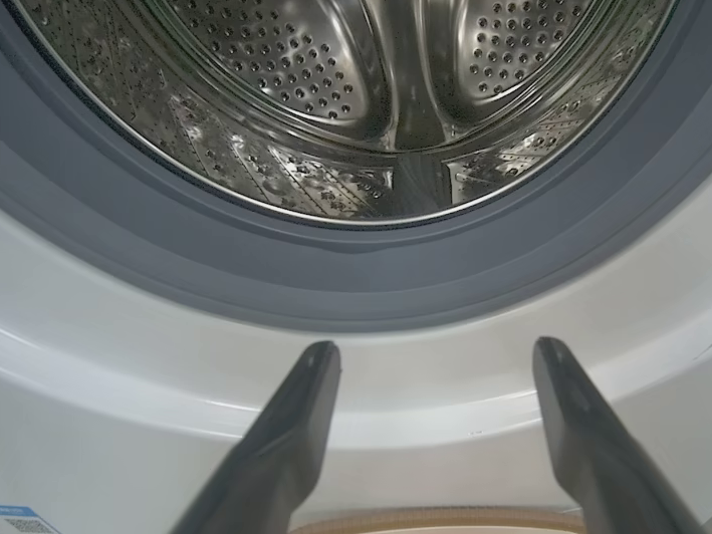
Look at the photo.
How far away does the spot at pixel 669,229 sit from the point where this was shot?
Answer: The spot at pixel 669,229 sits about 24.7 centimeters away.
what is distance of the spot at pixel 54,303 to the camera
Answer: Roughly 28.4 centimeters.
How far away does the spot at pixel 16,525 sit from the point where this was shot?
Answer: About 40.1 centimeters from the camera.
What's the camera depth reading for the spot at pixel 695,189?
Answer: Its depth is about 23.0 centimeters.
Between the spot at pixel 669,229 and the spot at pixel 695,189, how far is it?
Answer: Around 2.6 centimeters, point to point.
What is the distance between the spot at pixel 32,509 and the spot at pixel 16,525, measured point to point?
Answer: Around 4.2 centimeters, point to point.
The spot at pixel 32,509 is how far from the camera?
Answer: Close to 38.0 centimeters.
Is the spot at pixel 57,385 nearer than 50 centimeters to the camera or not?
Answer: yes
